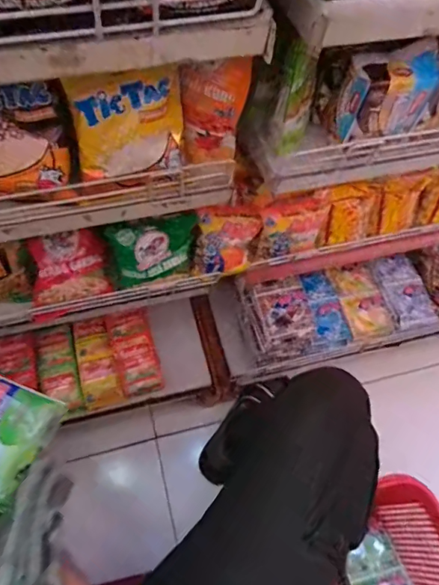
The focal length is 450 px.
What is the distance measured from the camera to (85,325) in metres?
0.882

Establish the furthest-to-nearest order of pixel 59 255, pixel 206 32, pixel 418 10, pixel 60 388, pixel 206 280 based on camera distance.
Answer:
pixel 60 388, pixel 206 280, pixel 59 255, pixel 418 10, pixel 206 32

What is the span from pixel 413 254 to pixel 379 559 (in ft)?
1.931

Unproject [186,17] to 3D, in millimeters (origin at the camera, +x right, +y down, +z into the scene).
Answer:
(-24, -199, 309)

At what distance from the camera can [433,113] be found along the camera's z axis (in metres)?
0.506

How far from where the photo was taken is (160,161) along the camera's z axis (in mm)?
446

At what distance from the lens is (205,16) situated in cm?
31.1

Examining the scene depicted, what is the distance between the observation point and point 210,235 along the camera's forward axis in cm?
64.7

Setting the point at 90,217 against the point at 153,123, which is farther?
the point at 90,217

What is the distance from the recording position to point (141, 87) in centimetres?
39.6

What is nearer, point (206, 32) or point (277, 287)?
point (206, 32)

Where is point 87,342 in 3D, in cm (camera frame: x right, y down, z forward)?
(-25.8, 9.6, 87.2)

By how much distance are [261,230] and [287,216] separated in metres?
0.053

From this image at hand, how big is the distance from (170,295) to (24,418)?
351mm

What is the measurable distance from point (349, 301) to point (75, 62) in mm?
763

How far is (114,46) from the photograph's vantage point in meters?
0.309

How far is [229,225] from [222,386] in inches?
16.23

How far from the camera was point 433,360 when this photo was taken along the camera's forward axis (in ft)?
3.844

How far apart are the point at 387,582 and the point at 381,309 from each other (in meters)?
0.482

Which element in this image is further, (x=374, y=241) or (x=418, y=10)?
(x=374, y=241)

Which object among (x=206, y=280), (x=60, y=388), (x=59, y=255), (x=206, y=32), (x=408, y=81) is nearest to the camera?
(x=206, y=32)

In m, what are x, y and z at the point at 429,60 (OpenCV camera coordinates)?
(0.210, -0.233, 0.446)

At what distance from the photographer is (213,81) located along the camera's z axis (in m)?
0.419
